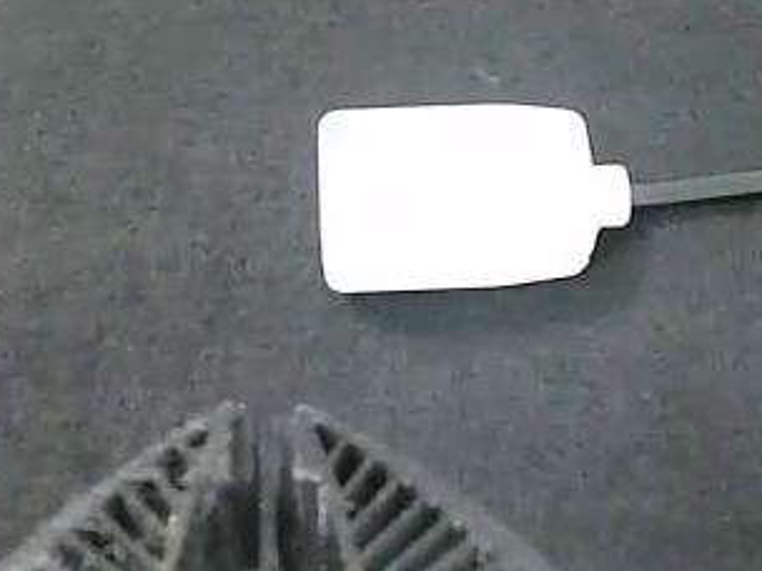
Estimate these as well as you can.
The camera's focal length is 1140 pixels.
(1) how far away is the white plug block at (437, 196) from the camera in this shot
Solution: Approximately 0.197 m
(2) In this image, is the white plug block at (437, 196) narrower than 0.06 m? Reply YES or NO.
Solution: YES
(3) Whats the length of the white plug block at (437, 196)
Solution: Approximately 0.054 m
